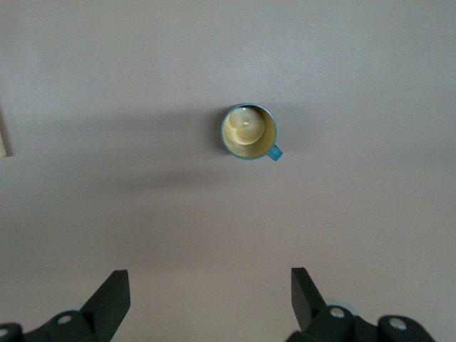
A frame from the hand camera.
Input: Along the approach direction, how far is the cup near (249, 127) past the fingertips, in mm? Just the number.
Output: 339
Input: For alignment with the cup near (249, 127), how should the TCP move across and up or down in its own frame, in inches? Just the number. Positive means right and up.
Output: [1.9, 3.9]
